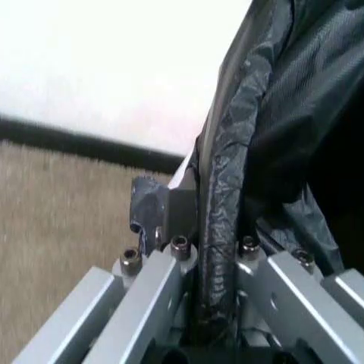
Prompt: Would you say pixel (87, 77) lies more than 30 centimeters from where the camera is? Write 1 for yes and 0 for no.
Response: 1

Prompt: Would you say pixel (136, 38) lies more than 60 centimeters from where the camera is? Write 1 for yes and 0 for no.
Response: 0

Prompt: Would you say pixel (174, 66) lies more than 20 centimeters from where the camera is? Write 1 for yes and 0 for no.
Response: 1

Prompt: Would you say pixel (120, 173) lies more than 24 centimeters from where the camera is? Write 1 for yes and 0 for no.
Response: 1

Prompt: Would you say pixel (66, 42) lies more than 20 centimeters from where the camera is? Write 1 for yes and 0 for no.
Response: 1

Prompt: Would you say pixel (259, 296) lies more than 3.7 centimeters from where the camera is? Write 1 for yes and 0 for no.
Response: 1

